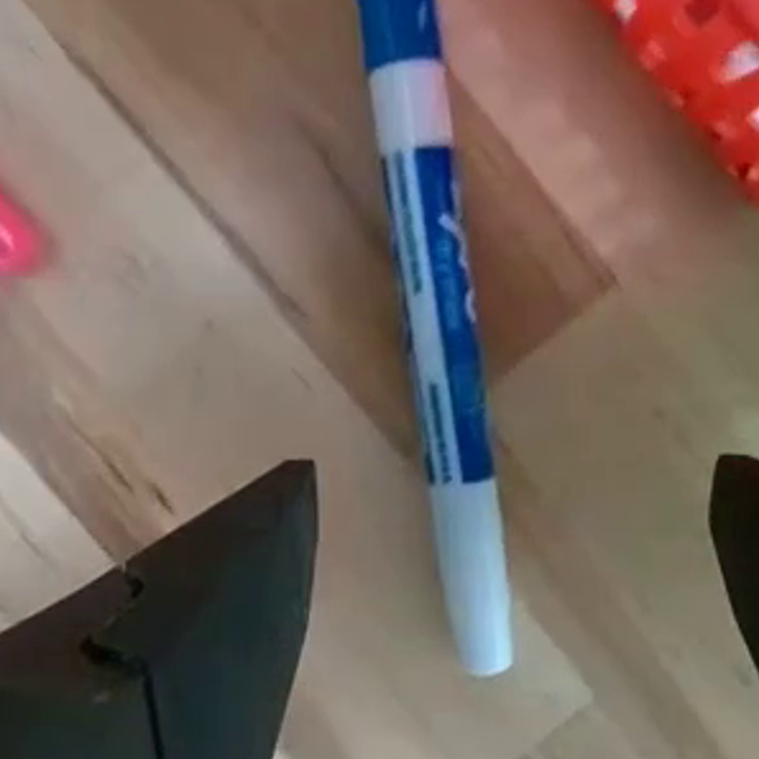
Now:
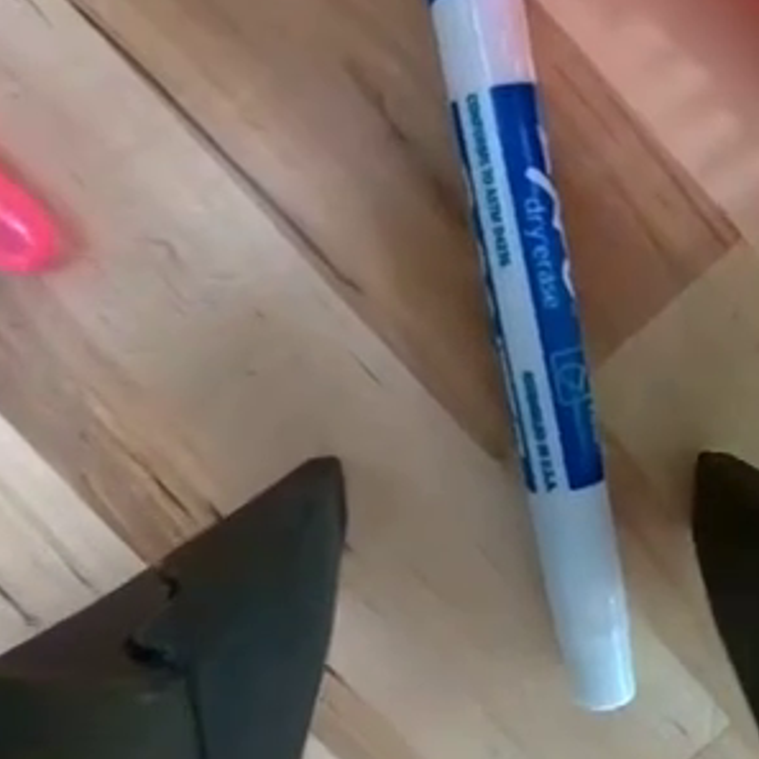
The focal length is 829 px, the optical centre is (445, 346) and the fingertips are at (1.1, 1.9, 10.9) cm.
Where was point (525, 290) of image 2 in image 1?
[433, 314]
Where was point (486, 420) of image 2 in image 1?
[397, 422]
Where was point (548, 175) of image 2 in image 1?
[457, 221]
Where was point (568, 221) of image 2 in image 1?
[473, 260]
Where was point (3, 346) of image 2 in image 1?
out of view
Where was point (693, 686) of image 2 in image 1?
[559, 662]
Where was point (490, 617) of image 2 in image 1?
[395, 595]
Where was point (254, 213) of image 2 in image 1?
[211, 237]
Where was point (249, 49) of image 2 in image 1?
[215, 101]
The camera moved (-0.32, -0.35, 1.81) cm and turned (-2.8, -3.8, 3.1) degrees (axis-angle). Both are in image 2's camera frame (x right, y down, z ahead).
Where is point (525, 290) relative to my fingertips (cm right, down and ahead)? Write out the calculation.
Match in image 1: (433, 314)
Lens distortion: small
Corrected for the turn = (433, 314) rotated by (2.8, 3.8, -3.1) degrees = (485, 272)
Disparity in x = 485 - 525 = -40 px
Pixels from centre = 485 - 445 = 40 px
Depth = (focal length × move right - pixels from centre × move ahead) / disparity = (829 × (-0.32) - 40 × 1.81) / (-40) = (-265.28 - 72.4) / (-40) = -337.68 / (-40) = 8.4 cm
Right of the camera = (x - centre x) × depth / focal length = (525 - 445) × 8.4 / 829 = 0.8 cm
Down from the camera = (y - centre y) × depth / focal length = (290 - 346) × 8.4 / 829 = -0.6 cm
From the fingertips = (right, down, depth) - fingertips = (0.8, -0.6, 8.4) - (1.1, 1.9, 10.9) = (-0.3, -2.5, -2.5) cm
Would closing now pinch that exact spot? no
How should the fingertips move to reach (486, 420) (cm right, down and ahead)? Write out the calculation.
Match in image 1: (397, 422)
Lens distortion: small
Corrected for the turn = (397, 422) rotated by (2.8, 3.8, -3.1) degrees = (455, 382)
Disparity in y = 382 - 420 = -38 px
Pixels from centre = 382 - 346 = 36 px
Depth = (focal length × move down - pixels from centre × move ahead) / disparity = (829 × (-0.35) - 36 × 1.81) / (-38) = (-290.15 - 65.16) / (-38) = -355.31 / (-38) = 9.4 cm
Right of the camera = (x - centre x) × depth / focal length = (486 - 445) × 9.4 / 829 = 0.5 cm
Down from the camera = (y - centre y) × depth / focal length = (420 - 346) × 9.4 / 829 = 0.8 cm
From the fingertips = (right, down, depth) - fingertips = (0.5, 0.8, 9.4) - (1.1, 1.9, 10.9) = (-0.6, -1.1, -1.5) cm
Would closing now pinch that exact spot? maybe
